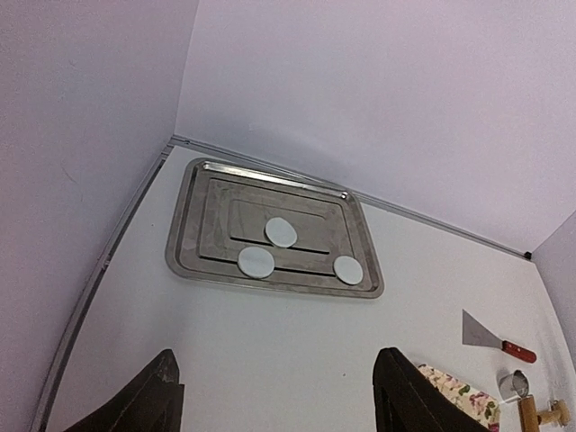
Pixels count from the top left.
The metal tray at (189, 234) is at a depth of 0.445 m.
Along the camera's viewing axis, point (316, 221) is 0.555 m out.
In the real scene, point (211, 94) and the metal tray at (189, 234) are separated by 0.281 m, point to point.
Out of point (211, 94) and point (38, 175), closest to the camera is point (38, 175).
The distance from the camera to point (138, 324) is 0.330 m.
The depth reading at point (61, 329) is 0.281 m.
